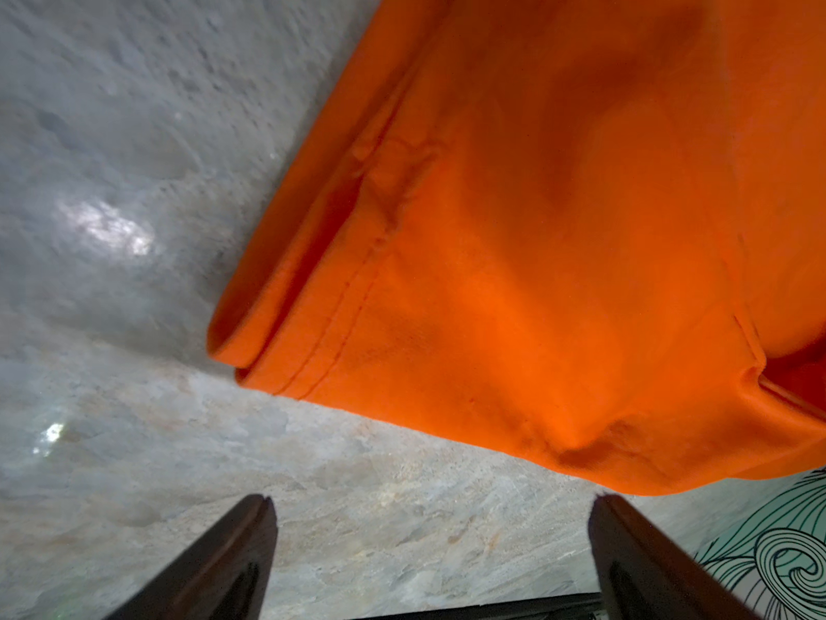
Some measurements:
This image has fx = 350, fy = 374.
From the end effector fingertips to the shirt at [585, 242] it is 93 mm.
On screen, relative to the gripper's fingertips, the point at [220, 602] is lower.
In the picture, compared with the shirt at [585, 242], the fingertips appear lower.
